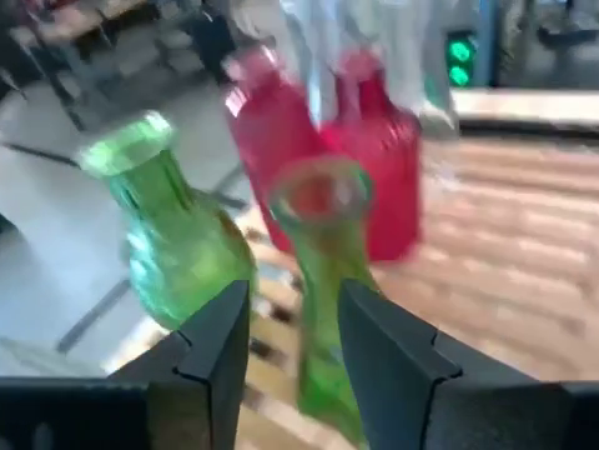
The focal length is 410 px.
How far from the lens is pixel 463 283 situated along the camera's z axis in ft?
0.817

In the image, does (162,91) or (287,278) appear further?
(162,91)

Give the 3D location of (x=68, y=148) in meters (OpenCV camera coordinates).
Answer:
(-1.976, -0.657, 3.269)

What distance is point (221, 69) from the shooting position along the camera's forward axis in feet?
10.972

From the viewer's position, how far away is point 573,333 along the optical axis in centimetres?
21.4

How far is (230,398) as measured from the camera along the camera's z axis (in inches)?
2.84

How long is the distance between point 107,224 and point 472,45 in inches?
82.24

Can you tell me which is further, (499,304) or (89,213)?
(89,213)

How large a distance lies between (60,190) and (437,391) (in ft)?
10.559

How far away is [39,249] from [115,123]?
1.533 metres

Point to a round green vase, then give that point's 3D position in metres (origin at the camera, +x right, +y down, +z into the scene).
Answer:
(172,238), at (-0.064, 0.007, 0.198)

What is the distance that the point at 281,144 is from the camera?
243 mm

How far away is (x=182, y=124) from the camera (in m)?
3.044

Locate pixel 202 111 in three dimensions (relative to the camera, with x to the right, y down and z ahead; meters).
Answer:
(-0.766, -0.890, 3.130)

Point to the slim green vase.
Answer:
[325,288]

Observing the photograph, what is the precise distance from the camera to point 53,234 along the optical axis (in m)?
2.342

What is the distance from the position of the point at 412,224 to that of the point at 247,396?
0.143 m

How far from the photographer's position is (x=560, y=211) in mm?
275

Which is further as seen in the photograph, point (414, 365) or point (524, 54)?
point (524, 54)
